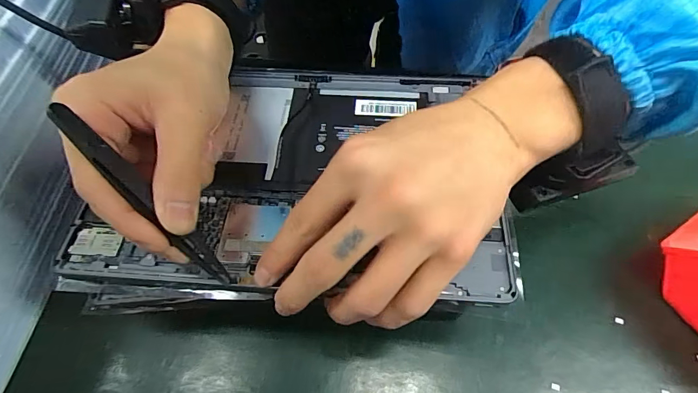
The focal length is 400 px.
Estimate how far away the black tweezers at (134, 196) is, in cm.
19.6
